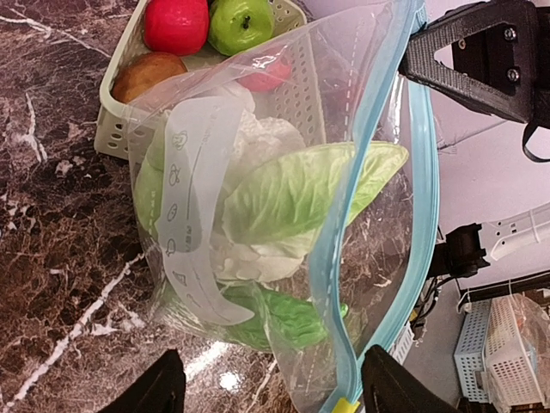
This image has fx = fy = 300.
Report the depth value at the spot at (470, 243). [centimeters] Around 42.2 centimeters.
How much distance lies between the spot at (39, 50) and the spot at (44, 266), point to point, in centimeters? Just about 20.4 centimeters.
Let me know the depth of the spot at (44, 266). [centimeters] Roughly 17.0 centimeters from the viewpoint.
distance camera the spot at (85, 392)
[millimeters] The depth is 158 millimeters.
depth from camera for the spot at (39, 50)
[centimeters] Depth: 19.6 centimeters.
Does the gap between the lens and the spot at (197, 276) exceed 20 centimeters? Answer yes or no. No
